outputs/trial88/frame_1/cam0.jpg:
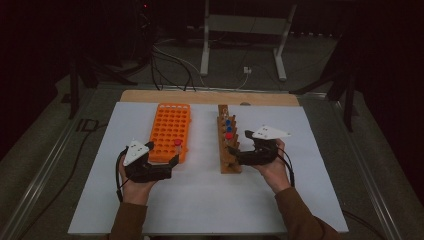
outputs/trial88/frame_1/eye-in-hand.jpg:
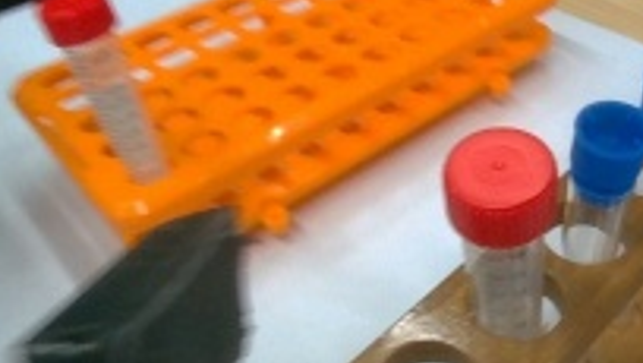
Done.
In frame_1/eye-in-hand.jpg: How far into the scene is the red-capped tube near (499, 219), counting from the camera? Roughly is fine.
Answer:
5 inches.
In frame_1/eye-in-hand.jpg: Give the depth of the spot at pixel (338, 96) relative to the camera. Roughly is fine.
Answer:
12 inches.
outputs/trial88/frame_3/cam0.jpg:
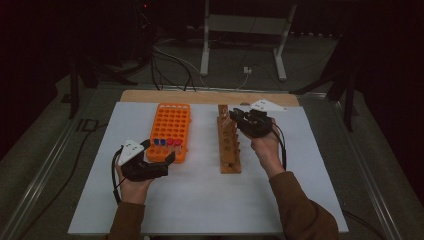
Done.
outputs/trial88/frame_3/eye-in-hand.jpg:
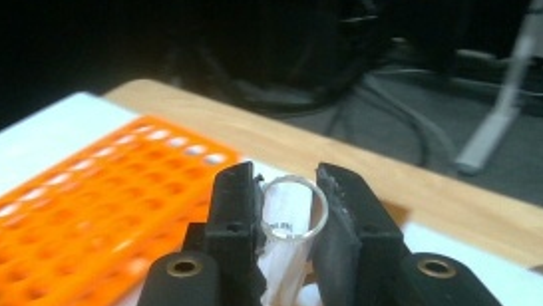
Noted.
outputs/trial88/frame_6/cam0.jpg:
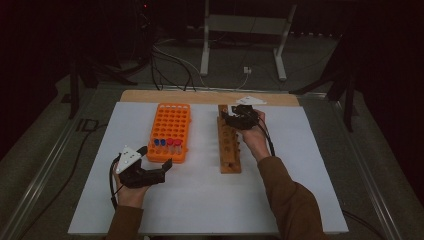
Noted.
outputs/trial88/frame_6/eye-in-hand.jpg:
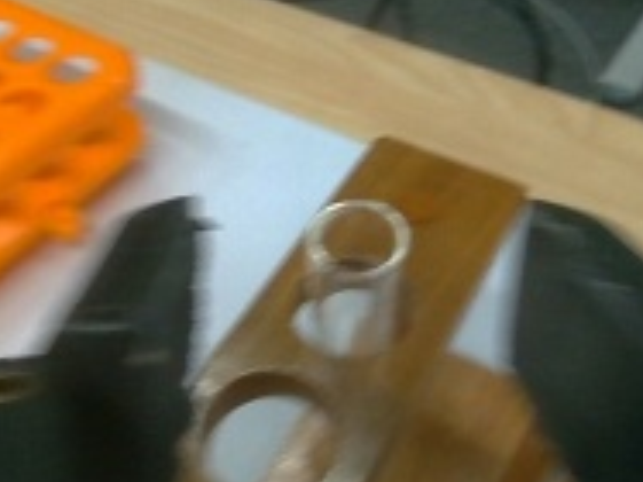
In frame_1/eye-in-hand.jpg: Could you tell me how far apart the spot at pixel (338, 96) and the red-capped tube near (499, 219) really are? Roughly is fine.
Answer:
7 inches.
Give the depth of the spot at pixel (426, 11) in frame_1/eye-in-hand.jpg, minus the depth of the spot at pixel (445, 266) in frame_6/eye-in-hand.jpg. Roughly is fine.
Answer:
8 inches.
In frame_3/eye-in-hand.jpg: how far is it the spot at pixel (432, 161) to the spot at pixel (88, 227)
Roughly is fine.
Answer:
52 inches.
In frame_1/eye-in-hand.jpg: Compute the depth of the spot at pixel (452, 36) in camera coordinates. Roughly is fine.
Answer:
12 inches.
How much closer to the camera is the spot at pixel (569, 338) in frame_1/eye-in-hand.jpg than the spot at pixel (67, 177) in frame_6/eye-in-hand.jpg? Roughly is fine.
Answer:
4 inches.
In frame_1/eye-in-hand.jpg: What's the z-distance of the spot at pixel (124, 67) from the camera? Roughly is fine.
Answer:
9 inches.
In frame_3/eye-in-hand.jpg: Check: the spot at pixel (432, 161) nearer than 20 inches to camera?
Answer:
No.
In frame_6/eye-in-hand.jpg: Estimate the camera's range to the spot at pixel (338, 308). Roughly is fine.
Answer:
5 inches.
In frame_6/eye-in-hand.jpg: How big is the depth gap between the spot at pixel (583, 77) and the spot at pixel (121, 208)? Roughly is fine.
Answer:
43 inches.
